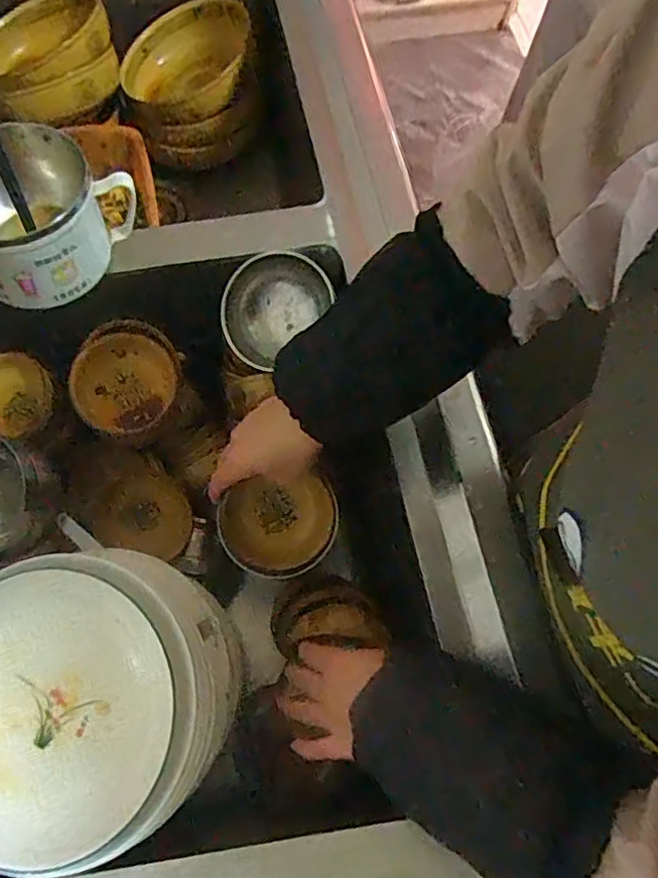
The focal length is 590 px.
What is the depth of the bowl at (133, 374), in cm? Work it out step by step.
Opposite edges: (131, 320), (131, 443)
Physical span ≈ 12.5 cm
Span in the image = 443 - 320 = 123 px
Depth = focal length * physical span / span in the image = 590 * 12.5 / 123 = 60.0 cm
